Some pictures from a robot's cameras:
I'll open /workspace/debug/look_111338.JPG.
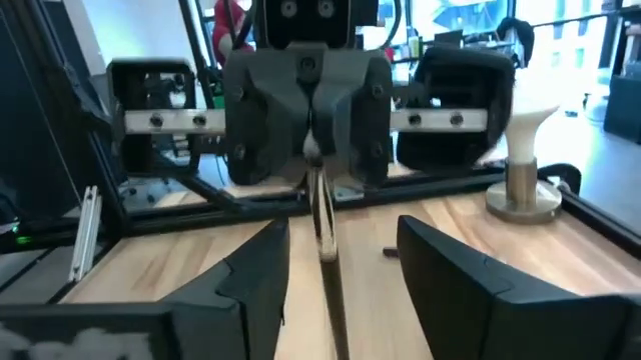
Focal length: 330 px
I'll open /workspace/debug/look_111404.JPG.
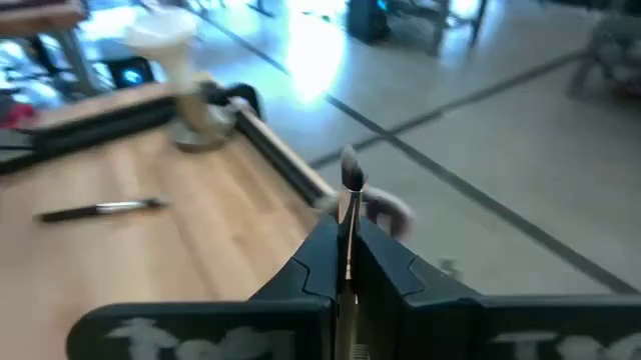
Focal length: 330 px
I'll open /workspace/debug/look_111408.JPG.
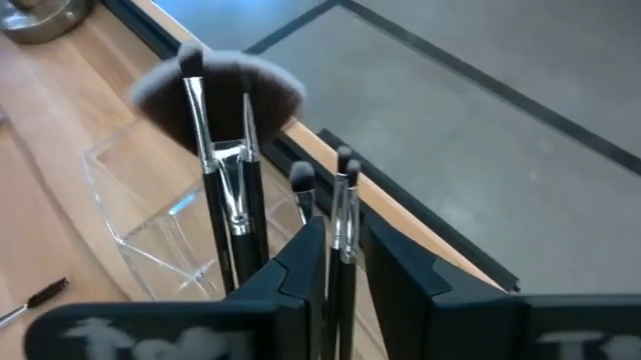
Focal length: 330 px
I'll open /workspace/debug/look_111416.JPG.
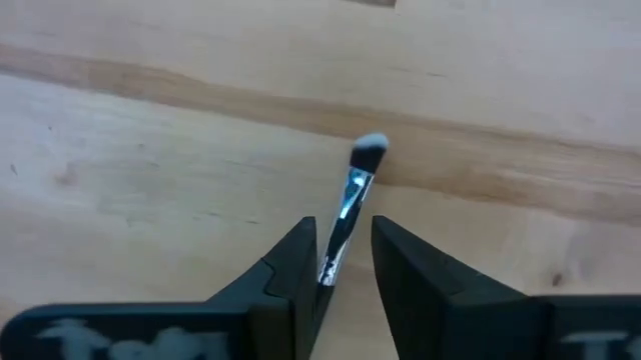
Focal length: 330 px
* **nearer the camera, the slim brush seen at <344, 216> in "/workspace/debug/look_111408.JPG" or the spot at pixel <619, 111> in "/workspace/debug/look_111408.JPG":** The slim brush seen at <344, 216> in "/workspace/debug/look_111408.JPG"
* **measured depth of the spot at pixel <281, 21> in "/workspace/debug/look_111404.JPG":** 380 cm
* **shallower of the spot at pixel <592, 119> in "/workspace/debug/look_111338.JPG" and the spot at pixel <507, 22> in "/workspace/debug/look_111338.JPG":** The spot at pixel <592, 119> in "/workspace/debug/look_111338.JPG"
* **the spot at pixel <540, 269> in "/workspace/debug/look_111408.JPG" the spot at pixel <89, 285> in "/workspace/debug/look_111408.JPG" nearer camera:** The spot at pixel <89, 285> in "/workspace/debug/look_111408.JPG"
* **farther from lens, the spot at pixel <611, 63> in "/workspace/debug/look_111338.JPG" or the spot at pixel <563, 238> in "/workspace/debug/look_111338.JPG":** The spot at pixel <611, 63> in "/workspace/debug/look_111338.JPG"
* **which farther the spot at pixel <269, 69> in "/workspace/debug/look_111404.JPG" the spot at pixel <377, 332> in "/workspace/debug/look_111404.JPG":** The spot at pixel <269, 69> in "/workspace/debug/look_111404.JPG"
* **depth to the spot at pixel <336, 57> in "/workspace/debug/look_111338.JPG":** 13 cm
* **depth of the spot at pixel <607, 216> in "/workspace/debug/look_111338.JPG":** 42 cm
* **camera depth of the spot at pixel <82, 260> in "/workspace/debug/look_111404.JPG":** 34 cm
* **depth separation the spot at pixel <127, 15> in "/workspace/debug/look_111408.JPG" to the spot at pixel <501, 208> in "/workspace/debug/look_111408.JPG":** 79 cm
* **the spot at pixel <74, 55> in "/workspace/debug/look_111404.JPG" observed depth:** 126 cm
